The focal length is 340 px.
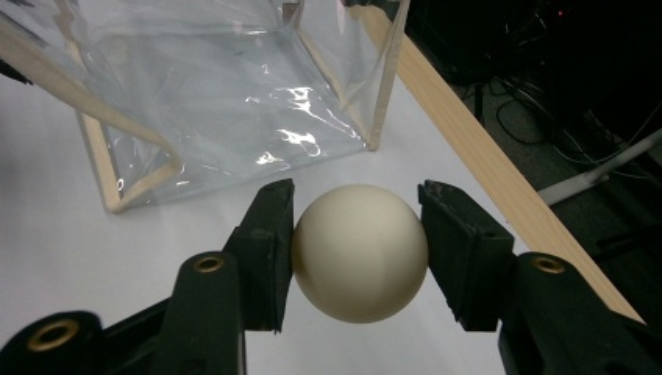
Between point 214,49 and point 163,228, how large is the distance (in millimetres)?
220

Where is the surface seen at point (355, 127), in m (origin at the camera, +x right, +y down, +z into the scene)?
(0.027, -0.064, 0.365)

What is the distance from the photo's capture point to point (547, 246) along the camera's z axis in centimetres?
36.7

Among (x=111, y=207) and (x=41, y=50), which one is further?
(x=111, y=207)

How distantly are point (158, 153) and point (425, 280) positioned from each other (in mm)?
253

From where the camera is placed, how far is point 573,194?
1.321 meters

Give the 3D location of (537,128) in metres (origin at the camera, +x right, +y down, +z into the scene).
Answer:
(0.932, -0.261, 1.515)

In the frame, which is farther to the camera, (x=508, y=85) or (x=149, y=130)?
(x=508, y=85)

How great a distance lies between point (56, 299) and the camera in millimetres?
216

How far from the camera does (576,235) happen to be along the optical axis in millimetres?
1235

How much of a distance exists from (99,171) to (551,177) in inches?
60.89

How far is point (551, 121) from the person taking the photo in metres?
1.511

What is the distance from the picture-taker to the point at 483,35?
138.5cm

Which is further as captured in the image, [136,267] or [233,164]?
[233,164]

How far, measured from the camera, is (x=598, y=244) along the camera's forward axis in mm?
1231

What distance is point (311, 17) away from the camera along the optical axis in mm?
405

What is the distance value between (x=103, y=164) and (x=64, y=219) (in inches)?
1.89
